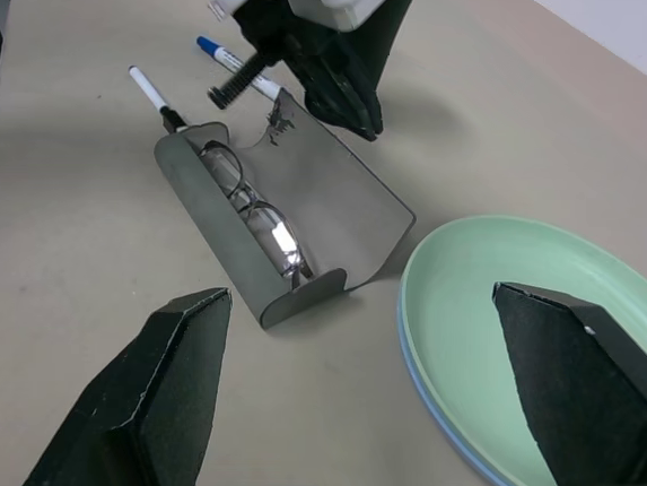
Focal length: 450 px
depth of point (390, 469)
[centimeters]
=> 18.7
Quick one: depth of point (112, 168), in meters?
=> 0.274
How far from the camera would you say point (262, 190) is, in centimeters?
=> 28.0
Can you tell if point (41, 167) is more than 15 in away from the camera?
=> No.
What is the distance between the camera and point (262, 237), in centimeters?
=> 25.5
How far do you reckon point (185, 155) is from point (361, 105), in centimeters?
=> 11.4
